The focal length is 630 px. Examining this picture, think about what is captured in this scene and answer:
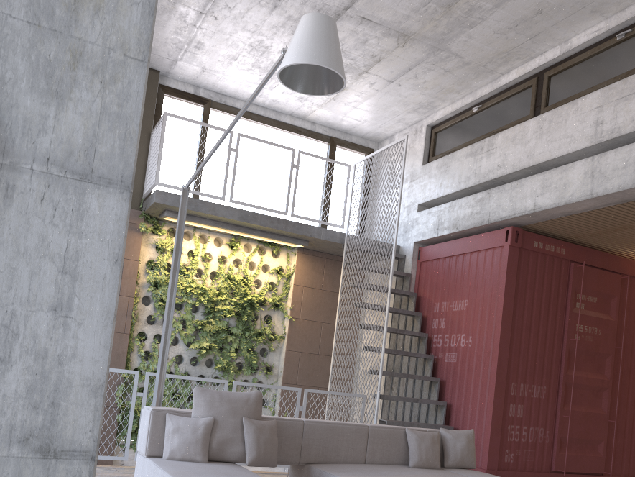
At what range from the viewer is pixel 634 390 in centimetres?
824

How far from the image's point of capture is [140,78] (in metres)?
1.82

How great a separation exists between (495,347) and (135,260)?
488cm

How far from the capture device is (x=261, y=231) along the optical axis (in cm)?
893

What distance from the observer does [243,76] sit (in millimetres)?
9134

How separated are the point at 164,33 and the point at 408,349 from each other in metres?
5.15

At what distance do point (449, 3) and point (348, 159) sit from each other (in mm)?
3888

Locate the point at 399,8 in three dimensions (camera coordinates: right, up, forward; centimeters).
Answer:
(87, 239, 716)

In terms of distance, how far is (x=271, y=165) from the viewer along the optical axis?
32.7 feet

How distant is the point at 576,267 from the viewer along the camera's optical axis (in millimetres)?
7975

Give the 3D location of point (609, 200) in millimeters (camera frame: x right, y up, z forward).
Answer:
(2938, 372, 6476)

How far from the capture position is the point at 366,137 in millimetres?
10684

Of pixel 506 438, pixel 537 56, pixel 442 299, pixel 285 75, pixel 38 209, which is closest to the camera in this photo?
pixel 38 209

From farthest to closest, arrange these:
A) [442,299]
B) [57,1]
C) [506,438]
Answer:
1. [442,299]
2. [506,438]
3. [57,1]

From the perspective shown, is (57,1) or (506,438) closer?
(57,1)

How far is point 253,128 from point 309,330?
317 cm

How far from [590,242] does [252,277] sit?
4703 millimetres

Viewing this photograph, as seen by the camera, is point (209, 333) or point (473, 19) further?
point (209, 333)

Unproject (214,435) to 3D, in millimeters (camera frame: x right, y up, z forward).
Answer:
(-757, -1429, 4449)

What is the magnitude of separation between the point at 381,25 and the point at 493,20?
3.95 feet

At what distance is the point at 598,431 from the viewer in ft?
25.6

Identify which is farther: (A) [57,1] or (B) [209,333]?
(B) [209,333]

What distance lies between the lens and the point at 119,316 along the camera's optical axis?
847 centimetres
